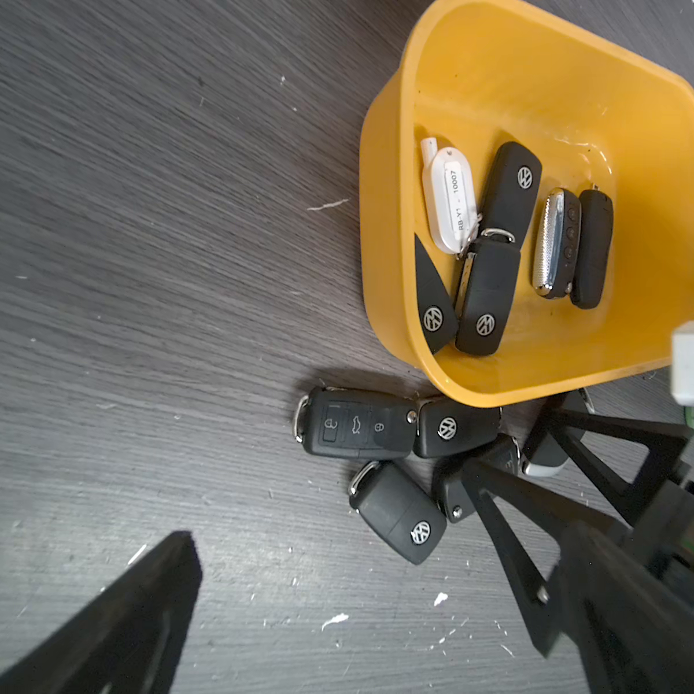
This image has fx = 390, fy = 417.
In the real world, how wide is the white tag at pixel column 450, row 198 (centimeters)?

3 centimeters

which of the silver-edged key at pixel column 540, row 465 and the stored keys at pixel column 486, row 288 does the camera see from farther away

the silver-edged key

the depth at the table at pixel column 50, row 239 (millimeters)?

150 millimeters

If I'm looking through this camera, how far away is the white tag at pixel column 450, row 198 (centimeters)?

21 centimeters

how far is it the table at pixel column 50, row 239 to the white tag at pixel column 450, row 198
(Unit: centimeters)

18 centimeters

